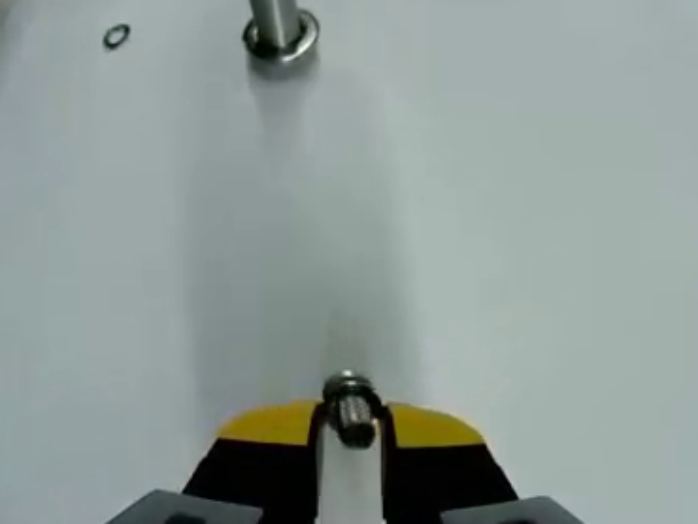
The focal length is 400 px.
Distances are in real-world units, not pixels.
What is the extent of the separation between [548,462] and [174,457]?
166 millimetres

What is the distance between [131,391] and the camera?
0.497ft

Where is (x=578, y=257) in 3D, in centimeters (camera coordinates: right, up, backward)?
(10.8, 0.1, -16.7)

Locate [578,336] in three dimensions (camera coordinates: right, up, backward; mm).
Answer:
(105, -36, -161)

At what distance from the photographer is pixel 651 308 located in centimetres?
16.4

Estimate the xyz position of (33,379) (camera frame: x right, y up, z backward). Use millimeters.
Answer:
(-157, -63, -149)

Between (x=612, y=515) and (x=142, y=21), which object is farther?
(x=142, y=21)

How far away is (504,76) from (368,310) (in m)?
0.138

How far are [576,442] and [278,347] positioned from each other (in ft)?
0.474

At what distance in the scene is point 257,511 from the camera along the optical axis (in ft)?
0.195

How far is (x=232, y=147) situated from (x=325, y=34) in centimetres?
7.7

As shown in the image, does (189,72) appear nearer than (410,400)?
No

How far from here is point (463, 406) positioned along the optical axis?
155 mm

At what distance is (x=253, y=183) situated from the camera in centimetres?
16.8

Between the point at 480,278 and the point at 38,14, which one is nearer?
the point at 480,278

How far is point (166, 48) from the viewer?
0.179 metres

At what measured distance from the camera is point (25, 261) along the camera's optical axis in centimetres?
15.8

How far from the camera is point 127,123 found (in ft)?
0.560

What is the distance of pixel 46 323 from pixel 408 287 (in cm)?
17.3

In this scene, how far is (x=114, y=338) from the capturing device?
155 mm

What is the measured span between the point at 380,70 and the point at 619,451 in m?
0.228
